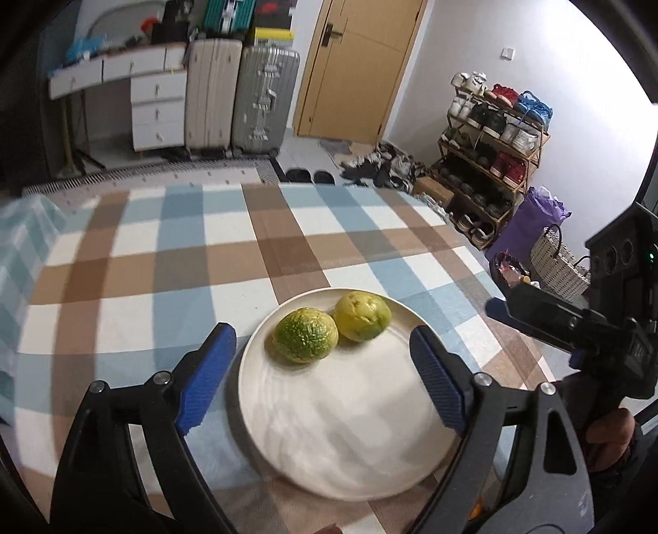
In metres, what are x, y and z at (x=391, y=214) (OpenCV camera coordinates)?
(0.126, -0.078, 0.445)

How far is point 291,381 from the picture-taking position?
0.193 metres

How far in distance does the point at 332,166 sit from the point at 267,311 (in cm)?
164.0

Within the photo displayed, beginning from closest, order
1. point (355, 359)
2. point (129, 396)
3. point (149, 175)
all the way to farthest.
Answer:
point (129, 396) < point (355, 359) < point (149, 175)

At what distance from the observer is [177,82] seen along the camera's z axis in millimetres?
993

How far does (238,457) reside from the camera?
13.8cm

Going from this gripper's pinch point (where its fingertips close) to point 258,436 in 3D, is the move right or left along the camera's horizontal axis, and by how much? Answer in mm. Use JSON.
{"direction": "left", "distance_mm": 44}

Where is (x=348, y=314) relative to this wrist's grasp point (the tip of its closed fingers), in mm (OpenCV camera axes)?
(22, 15, 84)

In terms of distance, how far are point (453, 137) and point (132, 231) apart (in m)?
1.775

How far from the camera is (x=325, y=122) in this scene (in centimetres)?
205.9

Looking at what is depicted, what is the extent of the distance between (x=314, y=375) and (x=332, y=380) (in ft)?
0.055

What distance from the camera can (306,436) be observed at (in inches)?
6.32

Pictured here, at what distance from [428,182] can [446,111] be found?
2.778ft

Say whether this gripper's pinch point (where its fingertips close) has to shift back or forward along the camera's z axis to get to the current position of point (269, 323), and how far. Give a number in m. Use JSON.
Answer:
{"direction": "forward", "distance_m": 0.077}

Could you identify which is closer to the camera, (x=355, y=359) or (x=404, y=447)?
(x=404, y=447)

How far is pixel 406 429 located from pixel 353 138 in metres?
2.509

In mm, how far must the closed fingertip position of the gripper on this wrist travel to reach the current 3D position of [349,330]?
92

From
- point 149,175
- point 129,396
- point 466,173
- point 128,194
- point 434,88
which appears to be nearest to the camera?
point 129,396

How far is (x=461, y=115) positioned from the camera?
48.77 inches

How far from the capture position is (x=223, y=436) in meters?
0.147

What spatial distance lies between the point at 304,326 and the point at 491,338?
27.0 cm

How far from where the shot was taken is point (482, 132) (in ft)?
3.917

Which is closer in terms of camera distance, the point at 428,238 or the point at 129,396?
the point at 129,396

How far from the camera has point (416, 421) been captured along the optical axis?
0.184 meters

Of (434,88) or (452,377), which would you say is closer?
(452,377)

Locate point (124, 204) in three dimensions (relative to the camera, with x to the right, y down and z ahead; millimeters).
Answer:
(-309, -83, 300)

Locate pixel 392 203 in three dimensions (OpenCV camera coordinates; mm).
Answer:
(138, -105, 479)
